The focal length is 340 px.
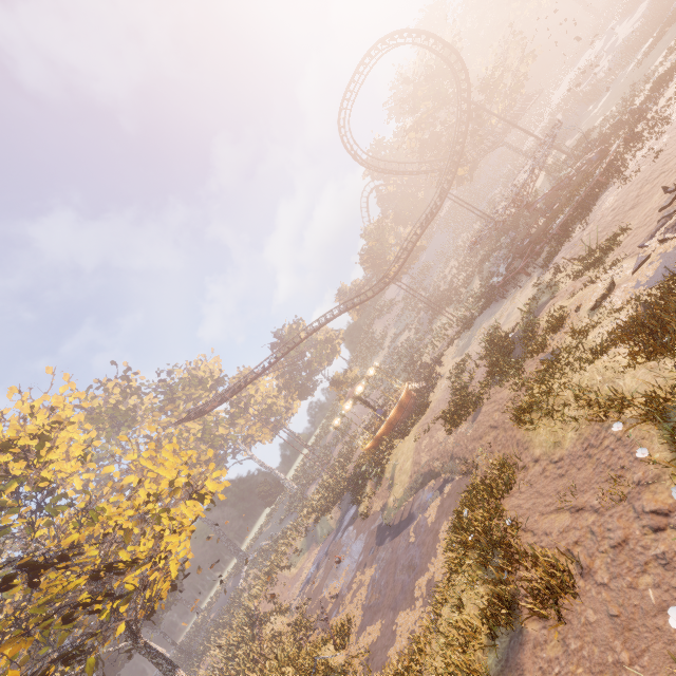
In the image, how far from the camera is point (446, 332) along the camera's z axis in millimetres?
37906

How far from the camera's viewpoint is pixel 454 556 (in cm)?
919

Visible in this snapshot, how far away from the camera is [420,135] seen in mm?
44375

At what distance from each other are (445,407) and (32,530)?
21.1m

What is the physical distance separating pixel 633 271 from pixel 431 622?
40.4ft

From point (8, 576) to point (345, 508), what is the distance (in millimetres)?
25241

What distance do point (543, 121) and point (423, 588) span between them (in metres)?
68.4

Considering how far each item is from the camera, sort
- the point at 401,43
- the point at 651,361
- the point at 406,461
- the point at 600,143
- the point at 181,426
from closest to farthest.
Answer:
the point at 651,361 < the point at 406,461 < the point at 600,143 < the point at 401,43 < the point at 181,426

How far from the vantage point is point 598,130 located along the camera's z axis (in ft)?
93.2

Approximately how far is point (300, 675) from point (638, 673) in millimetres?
15067

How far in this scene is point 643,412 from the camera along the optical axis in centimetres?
648

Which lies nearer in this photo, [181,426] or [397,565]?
[397,565]

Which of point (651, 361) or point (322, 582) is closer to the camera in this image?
point (651, 361)

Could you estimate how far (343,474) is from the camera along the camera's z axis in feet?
115

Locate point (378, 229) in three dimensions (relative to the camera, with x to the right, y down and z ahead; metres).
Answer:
(6.52, -17.37, 54.22)

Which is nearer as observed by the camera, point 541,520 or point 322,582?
point 541,520

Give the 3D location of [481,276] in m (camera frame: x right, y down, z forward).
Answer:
(17.51, -7.56, 41.34)

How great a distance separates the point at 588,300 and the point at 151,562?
65.4 feet

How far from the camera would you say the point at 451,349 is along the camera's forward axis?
31.2 metres

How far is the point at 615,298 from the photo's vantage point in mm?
10797

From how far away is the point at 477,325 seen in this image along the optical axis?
2703cm

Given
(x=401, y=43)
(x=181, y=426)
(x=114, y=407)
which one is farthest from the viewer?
(x=114, y=407)

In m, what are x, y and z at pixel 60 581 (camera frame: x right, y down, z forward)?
(-10.75, 9.44, 13.11)
